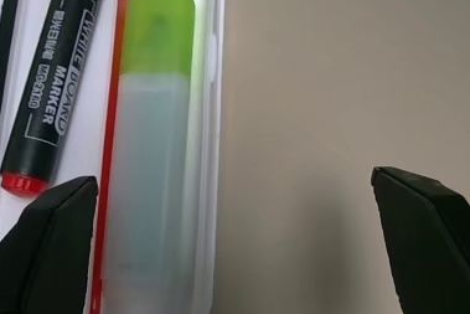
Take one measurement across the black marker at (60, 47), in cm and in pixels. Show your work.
Real size ≈ 1.8 cm
Edge pixels: (38, 41), (86, 55)
Apparent size = sqrt((86 - 38)^2 + (55 - 41)^2) = 50 px
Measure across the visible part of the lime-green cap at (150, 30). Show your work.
Real size ≈ 2.5 cm
Edge pixels: (125, 29), (193, 34)
Apparent size = sqrt((193 - 125)^2 + (34 - 29)^2) = 68 px
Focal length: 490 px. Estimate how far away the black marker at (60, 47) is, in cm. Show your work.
Distance from the camera = focal length * real size / apparent size = 490 * 1.8 / 50 = 17.6 cm
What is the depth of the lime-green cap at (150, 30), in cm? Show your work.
Distance from the camera = focal length * real size / apparent size = 490 * 2.5 / 68 = 18.0 cm
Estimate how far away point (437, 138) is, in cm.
17.1
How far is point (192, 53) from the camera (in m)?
0.181
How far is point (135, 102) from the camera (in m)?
0.175
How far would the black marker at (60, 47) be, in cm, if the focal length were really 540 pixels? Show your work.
Distance from the camera = focal length * real size / apparent size = 540 * 1.8 / 50 = 19.4 cm
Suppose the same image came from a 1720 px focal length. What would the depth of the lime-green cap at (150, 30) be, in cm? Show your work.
Distance from the camera = focal length * real size / apparent size = 1720 * 2.5 / 68 = 63.2 cm
